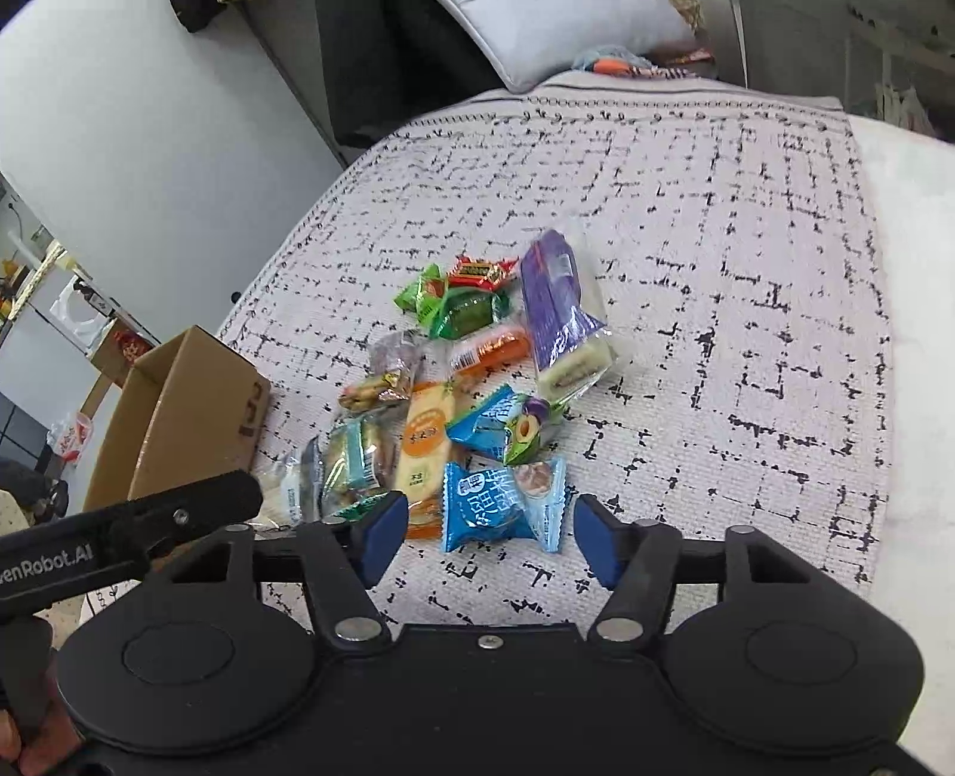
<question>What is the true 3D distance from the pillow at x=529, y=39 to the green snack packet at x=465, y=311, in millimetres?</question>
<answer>Roughly 444 millimetres.</answer>
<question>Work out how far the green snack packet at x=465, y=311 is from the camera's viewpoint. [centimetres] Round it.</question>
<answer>Maybe 28 centimetres.</answer>
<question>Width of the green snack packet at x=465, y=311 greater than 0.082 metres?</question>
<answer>No.</answer>
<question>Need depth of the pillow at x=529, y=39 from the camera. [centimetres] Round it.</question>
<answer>Maybe 44 centimetres.</answer>
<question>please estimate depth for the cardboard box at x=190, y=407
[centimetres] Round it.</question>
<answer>Its depth is about 28 centimetres.</answer>
